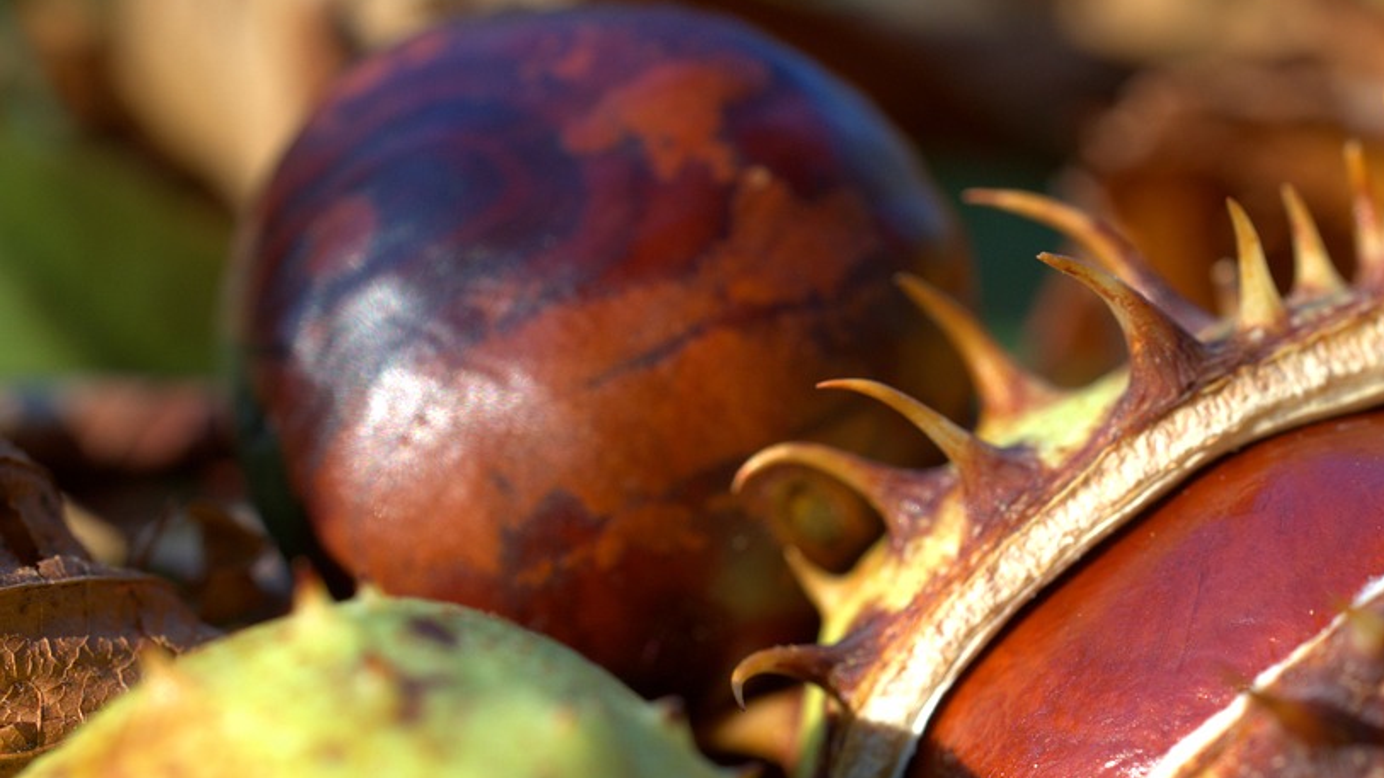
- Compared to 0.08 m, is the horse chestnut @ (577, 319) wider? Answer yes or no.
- no
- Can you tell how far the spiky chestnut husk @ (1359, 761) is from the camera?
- 0.107 m, roughly.
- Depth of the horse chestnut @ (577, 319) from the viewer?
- Maybe 0.130 m.
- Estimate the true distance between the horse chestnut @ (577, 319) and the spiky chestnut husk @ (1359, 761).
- They're about 0.044 m apart.
